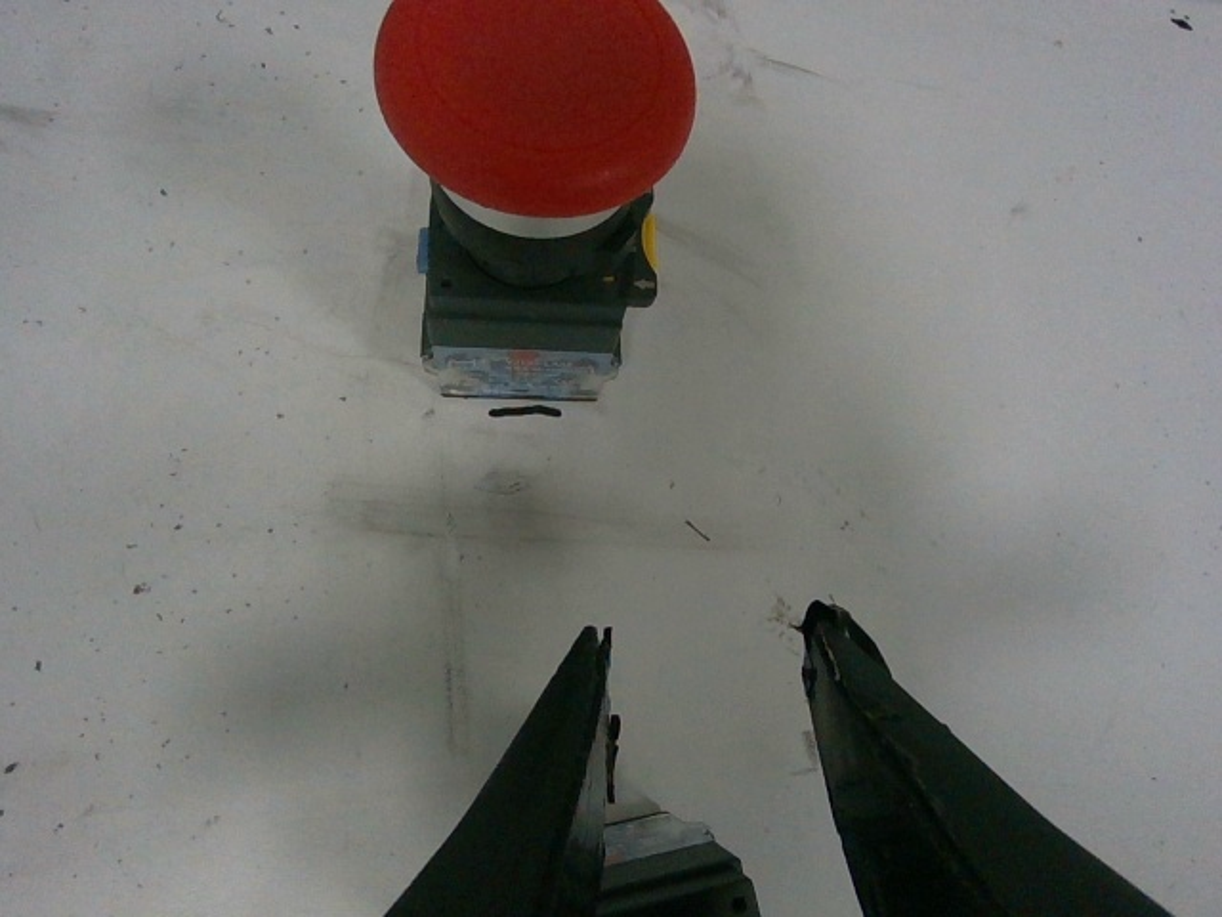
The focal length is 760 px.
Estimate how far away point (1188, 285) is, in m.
0.194
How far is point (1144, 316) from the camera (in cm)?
18.9
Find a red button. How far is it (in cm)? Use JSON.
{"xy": [541, 106], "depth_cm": 9.0}
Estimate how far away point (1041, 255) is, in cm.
18.9
